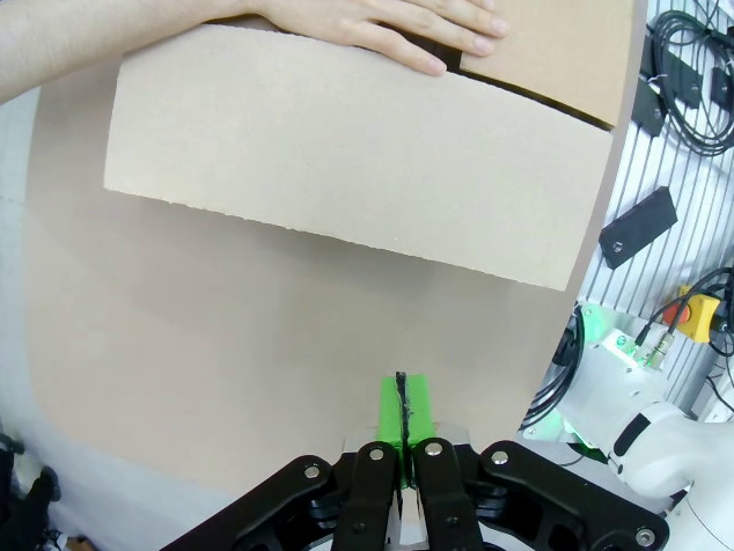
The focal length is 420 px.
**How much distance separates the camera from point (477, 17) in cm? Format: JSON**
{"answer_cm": 22.4}

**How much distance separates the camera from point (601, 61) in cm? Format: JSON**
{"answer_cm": 24.0}

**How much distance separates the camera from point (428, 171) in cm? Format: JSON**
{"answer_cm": 26.0}

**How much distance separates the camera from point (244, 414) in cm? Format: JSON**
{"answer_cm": 41.6}

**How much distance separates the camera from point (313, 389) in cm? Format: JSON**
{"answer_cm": 41.1}

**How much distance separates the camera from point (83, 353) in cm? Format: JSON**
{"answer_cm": 38.7}

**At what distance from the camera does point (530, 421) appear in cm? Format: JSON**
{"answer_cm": 56.8}

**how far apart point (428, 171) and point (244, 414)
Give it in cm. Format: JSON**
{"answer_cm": 31.4}

